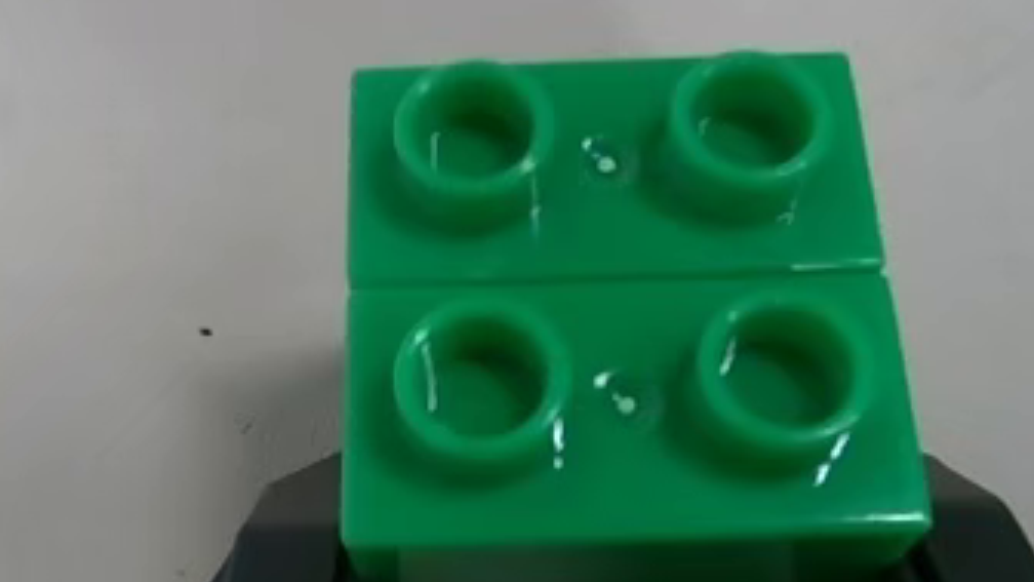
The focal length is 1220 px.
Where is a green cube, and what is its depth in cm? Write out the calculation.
Location: (635, 438)
Edge pixels: (348, 372), (899, 358)
Apparent size = √((899 − 348)² + (372 − 358)²) = 551 px
Actual size ≈ 3.5 cm
Distance = focal length × actual size / apparent size = 1220 × 3.5 / 551 = 7.7 cm
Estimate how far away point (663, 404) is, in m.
0.075
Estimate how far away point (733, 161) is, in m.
0.083
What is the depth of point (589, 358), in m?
0.077
